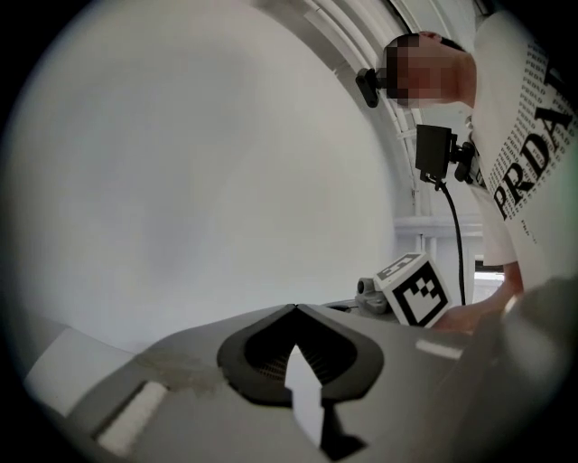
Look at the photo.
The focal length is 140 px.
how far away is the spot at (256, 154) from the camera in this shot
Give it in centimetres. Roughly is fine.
40 cm
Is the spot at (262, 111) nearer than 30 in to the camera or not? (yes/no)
Yes
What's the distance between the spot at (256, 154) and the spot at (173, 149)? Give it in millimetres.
240 mm
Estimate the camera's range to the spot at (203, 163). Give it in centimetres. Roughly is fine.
31 cm
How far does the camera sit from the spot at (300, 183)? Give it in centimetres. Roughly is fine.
51 cm
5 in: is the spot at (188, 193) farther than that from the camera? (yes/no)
Yes
